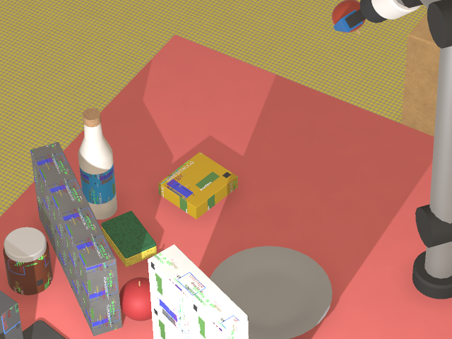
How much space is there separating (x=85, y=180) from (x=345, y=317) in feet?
1.697

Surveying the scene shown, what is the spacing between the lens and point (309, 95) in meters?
3.406

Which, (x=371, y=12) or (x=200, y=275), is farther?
(x=371, y=12)

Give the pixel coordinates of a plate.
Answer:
(275, 290)

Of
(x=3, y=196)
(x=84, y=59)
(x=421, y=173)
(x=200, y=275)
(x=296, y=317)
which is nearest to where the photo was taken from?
(x=200, y=275)

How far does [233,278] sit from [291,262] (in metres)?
0.106

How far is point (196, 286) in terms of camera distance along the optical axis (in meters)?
2.698

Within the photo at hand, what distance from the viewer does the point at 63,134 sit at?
4.710m

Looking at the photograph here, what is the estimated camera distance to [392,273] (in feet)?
10.112

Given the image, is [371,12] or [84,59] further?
[84,59]

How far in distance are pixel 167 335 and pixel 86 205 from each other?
0.290m

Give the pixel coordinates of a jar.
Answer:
[27, 261]

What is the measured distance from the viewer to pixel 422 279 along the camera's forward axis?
3026mm

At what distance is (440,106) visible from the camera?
9.105 ft

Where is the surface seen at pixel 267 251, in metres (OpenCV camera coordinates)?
(0.072, 0.142, 3.103)

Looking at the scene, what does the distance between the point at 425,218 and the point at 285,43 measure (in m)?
2.066

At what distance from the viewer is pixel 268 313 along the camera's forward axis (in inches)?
118.85

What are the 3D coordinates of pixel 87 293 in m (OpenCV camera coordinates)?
(-0.227, 0.203, 2.926)

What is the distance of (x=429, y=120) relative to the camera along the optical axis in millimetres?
4629
